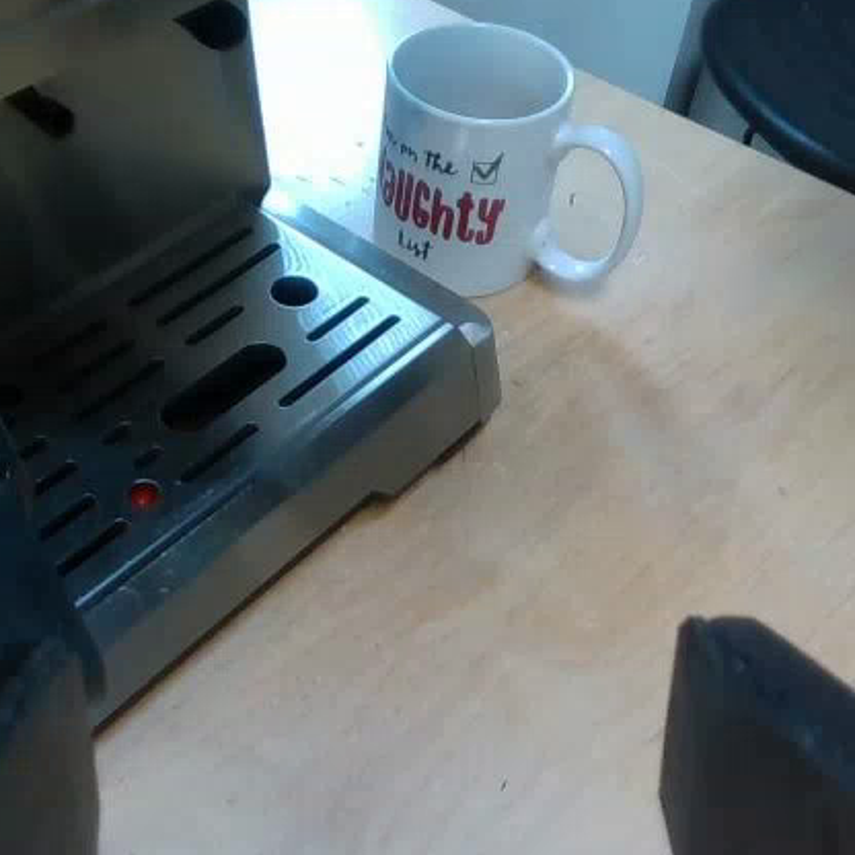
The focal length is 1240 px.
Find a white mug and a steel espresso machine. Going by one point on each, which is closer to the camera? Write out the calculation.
White mug: at (481, 130), depth ≈ 50.6 cm
Steel espresso machine: at (33, 383), depth ≈ 44.1 cm
Compare the depths: 44.1 < 50.6
Closer: steel espresso machine
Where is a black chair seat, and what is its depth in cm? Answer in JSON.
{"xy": [847, 54], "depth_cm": 93.6}
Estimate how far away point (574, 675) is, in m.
0.43
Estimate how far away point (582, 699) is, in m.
0.43
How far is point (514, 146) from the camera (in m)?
0.51
